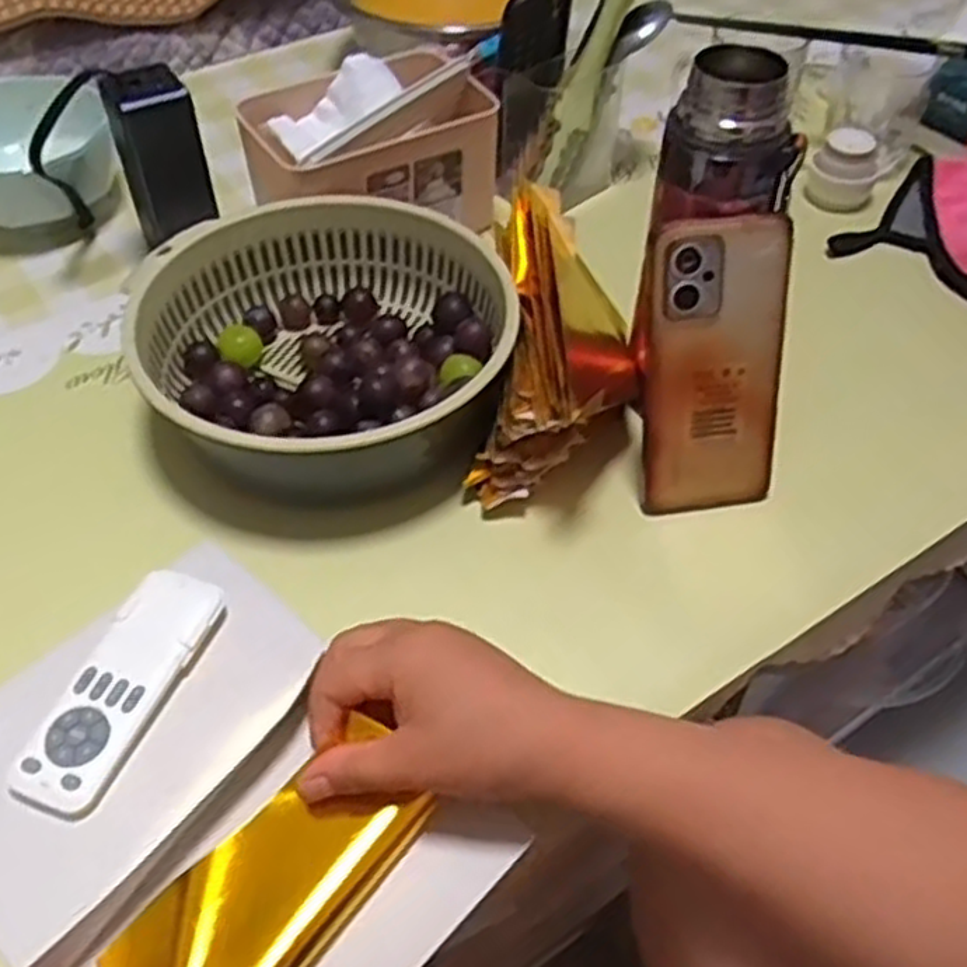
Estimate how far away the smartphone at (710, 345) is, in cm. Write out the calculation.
Edges: (718, 217), (692, 510)
True size across the view: about 15.7 cm
Size in pixels = sqrt((718 - 692)^2 + (510 - 217)^2) = 294 px
Focal length: about 950 px
Distance = focal length * true size / size in pixels = 950 * 15.7 / 294 = 50.7 cm
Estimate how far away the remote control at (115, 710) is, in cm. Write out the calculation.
Edges: (195, 579), (38, 809)
True size across the view: about 13.5 cm
Size in pixels = sqrt((195 - 38)^2 + (809 - 579)^2) = 278 px
Distance = focal length * true size / size in pixels = 950 * 13.5 / 278 = 46.1 cm
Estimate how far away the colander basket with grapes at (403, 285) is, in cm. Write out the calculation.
Edges: (122, 335), (518, 335)
True size across the view: about 24.5 cm
Size in pixels = 518 - 122 = 396 px
Distance = focal length * true size / size in pixels = 950 * 24.5 / 396 = 58.8 cm
